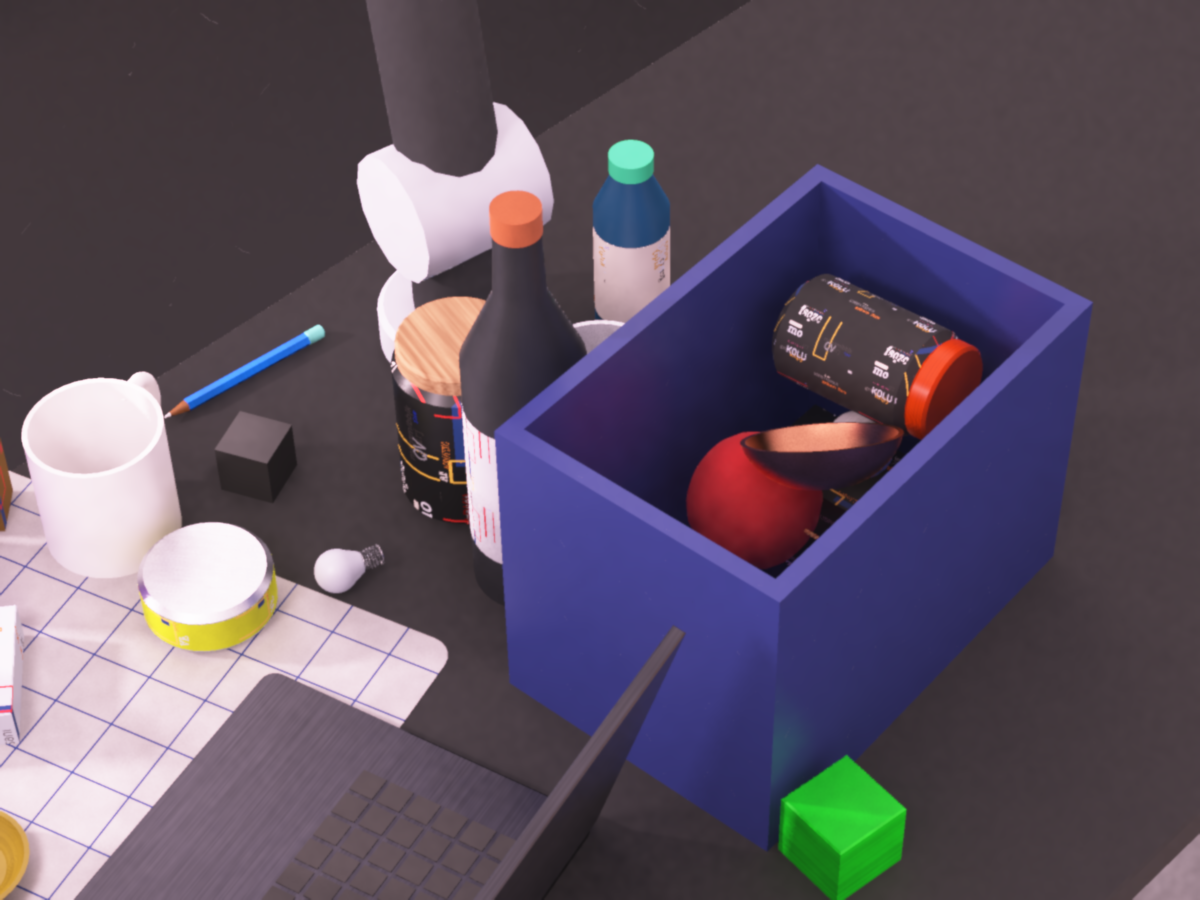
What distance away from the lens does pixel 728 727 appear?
151.1 centimetres

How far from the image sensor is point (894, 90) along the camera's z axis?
205.8 centimetres

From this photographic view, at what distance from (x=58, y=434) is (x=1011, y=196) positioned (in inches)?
28.19

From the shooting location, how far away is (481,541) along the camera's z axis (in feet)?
5.48

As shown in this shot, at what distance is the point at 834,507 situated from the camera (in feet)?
5.40

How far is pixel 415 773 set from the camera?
1.59 m

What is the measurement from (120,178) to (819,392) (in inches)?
29.10

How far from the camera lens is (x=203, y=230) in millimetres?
2237

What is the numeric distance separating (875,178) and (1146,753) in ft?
1.81

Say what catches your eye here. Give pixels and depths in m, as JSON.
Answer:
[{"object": "mug", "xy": [108, 503], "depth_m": 1.671}, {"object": "bottle", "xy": [630, 234], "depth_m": 1.792}]

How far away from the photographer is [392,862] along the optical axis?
1.54 metres

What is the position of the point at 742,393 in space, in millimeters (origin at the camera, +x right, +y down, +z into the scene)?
(90, -36, 1694)

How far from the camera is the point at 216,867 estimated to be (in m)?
1.54

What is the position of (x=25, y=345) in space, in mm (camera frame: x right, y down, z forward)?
(-461, -84, 2152)

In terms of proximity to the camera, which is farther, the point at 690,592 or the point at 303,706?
the point at 303,706

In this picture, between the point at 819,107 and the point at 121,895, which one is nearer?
the point at 121,895

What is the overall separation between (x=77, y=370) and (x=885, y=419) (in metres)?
0.86
